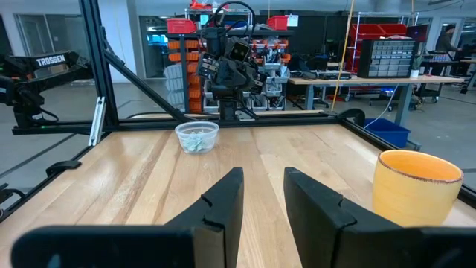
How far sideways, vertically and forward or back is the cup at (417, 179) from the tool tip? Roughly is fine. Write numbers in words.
Right by nineteen centimetres, down by eight centimetres and forward by fourteen centimetres
